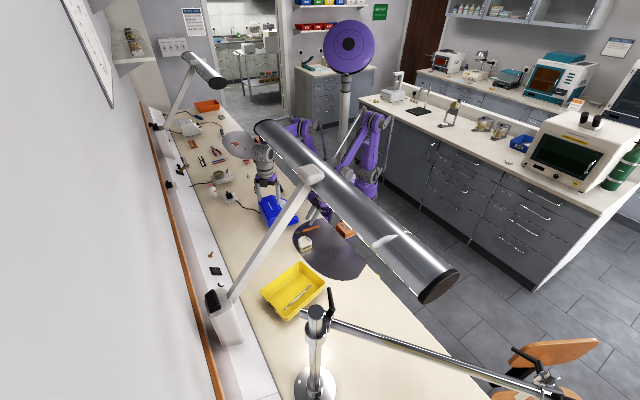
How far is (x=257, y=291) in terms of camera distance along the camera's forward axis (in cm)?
118.6

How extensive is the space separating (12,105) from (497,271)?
2.892 meters

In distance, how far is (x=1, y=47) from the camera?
0.263 metres

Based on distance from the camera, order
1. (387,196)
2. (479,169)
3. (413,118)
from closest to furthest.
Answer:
1. (479,169)
2. (413,118)
3. (387,196)

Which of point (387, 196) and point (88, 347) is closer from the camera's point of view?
point (88, 347)

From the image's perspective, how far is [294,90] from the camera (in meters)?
4.612

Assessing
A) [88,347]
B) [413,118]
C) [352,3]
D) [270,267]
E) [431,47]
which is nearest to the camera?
[88,347]

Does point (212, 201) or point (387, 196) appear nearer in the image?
point (212, 201)

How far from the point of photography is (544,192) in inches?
73.75

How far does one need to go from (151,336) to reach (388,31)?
19.123 feet

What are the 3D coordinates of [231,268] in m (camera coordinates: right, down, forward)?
(-0.421, 0.325, 1.280)

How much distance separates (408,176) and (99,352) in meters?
2.963

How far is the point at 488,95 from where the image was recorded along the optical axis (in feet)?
11.713

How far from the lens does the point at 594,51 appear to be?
3049mm

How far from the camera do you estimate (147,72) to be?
2630 millimetres

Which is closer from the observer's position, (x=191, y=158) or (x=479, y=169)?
(x=191, y=158)

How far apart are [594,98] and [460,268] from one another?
2.783 metres

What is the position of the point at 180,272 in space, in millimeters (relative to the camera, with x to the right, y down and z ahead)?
(-523, 272, 1009)

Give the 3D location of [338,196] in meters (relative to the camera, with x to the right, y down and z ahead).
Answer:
(0.046, -0.009, 0.672)

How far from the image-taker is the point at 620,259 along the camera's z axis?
98.15 inches

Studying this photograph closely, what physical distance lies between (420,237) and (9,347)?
109.97 inches

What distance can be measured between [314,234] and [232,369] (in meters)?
0.739

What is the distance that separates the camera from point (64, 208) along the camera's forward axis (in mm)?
271
